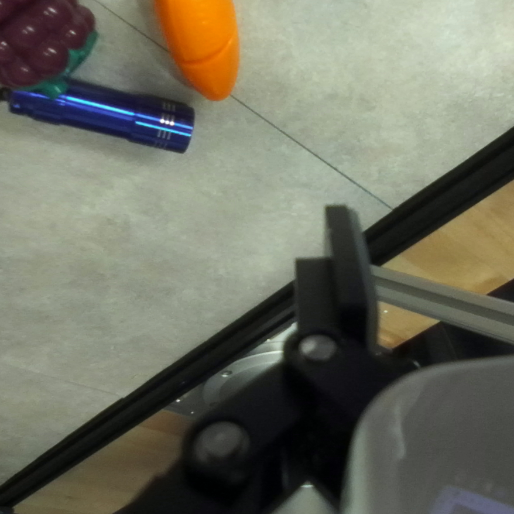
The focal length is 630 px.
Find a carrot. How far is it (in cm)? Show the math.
Pixel: (199, 24)
Opposite edges: (158, 24), (234, 5)
Apparent span = √((234 - 158)² + (24 - 5)²) = 78 px
Physical span ≈ 3.4 cm
Depth = focal length × physical span / apparent span = 630 × 3.4 / 78 = 27.5 cm
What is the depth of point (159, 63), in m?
0.317
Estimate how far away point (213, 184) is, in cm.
38.3
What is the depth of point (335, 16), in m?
0.313
